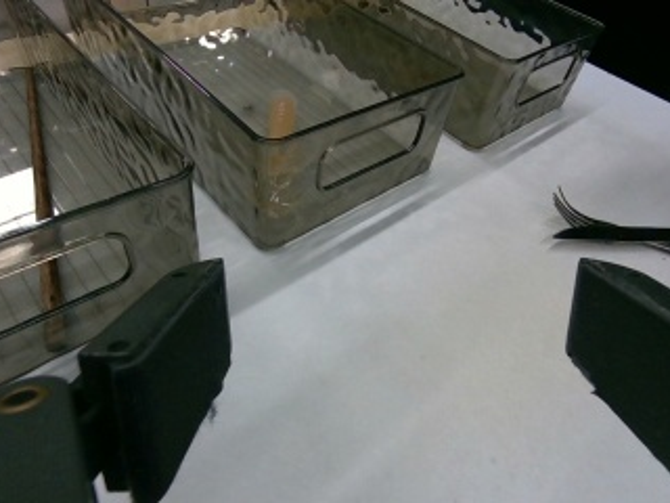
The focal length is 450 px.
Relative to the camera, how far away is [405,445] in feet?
0.643

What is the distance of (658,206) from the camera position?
1.109ft

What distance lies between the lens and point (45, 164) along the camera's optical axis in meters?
0.284

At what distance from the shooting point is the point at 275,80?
38.7 centimetres

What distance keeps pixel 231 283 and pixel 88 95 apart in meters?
0.132

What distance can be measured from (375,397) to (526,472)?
7.3 cm

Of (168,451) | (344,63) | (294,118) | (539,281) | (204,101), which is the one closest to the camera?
(168,451)

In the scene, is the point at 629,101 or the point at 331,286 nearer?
the point at 331,286

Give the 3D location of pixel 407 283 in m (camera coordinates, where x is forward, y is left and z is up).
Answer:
(0.258, -0.042, -0.019)

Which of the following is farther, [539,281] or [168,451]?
[539,281]

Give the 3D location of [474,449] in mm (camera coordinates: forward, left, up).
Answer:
(197, -62, -88)

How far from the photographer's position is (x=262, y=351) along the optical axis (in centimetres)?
22.0

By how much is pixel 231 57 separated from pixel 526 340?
1.107 ft

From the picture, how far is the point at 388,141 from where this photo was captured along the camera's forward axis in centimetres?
34.2

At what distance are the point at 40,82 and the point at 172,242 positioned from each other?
0.232 m

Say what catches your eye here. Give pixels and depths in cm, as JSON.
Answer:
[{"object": "knife blade", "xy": [618, 231], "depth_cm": 29.9}]

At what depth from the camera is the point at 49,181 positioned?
0.277 metres

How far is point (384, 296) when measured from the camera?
0.250 metres
